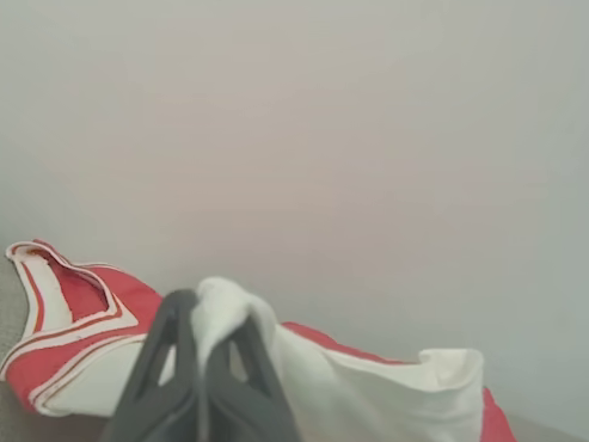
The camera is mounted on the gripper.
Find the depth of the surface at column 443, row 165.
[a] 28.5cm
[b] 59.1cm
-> b
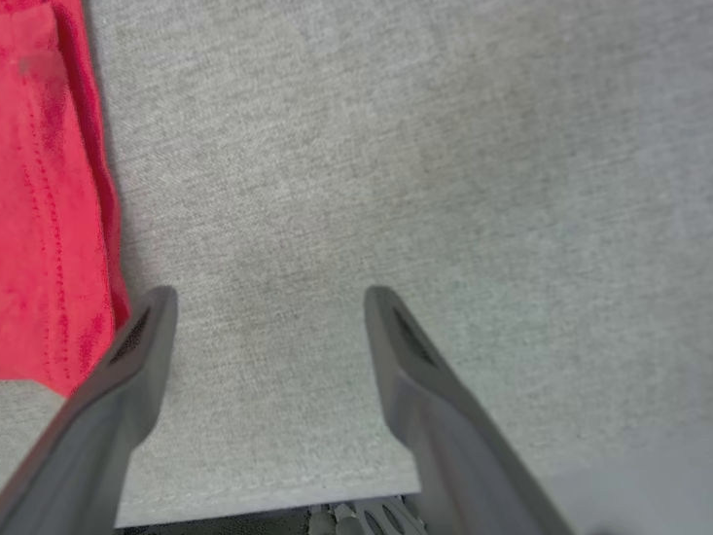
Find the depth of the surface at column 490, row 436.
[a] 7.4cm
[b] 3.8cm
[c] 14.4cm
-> a
